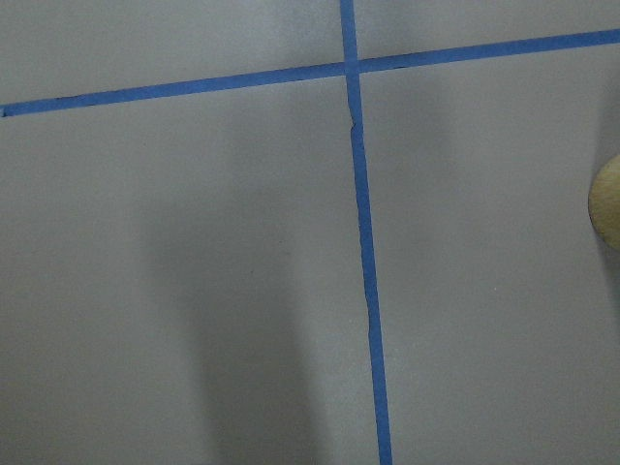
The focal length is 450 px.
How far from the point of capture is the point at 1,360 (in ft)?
1.23

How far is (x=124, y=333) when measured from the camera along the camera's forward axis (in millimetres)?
365

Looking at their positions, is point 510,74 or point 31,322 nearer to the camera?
point 510,74

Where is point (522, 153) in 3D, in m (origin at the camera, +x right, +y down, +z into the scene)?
(0.158, -0.058, 0.335)

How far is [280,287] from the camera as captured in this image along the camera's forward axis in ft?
1.16

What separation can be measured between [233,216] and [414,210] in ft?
0.46

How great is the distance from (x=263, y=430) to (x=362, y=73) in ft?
0.96

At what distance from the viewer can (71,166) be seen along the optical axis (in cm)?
36.3

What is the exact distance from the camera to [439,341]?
346 millimetres

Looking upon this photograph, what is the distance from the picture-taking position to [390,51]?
340 mm

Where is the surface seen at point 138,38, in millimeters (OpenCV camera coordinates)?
(-137, -153, 354)

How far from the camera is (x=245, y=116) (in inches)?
13.78

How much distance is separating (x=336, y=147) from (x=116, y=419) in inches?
11.25

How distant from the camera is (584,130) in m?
0.33

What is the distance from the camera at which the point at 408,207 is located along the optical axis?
344 millimetres

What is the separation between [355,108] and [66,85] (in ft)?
0.76

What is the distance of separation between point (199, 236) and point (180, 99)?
0.11 metres

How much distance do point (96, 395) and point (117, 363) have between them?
0.03 m

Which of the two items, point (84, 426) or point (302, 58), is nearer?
point (302, 58)

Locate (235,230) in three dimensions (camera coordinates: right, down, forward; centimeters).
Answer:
(-6.0, -0.1, 35.5)
